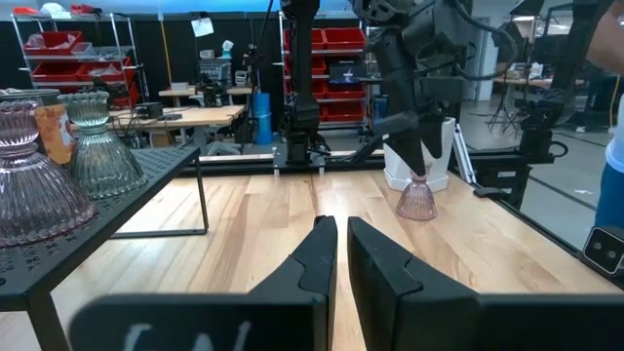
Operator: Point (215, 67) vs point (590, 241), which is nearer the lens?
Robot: point (590, 241)
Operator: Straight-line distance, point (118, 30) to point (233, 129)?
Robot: 2.61 metres
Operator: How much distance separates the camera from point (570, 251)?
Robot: 0.43 metres
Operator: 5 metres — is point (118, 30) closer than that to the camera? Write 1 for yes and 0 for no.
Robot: 1
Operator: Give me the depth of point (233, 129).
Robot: 2.44 metres
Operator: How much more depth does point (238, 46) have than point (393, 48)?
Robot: 3.82 metres
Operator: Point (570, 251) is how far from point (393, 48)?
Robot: 0.37 metres
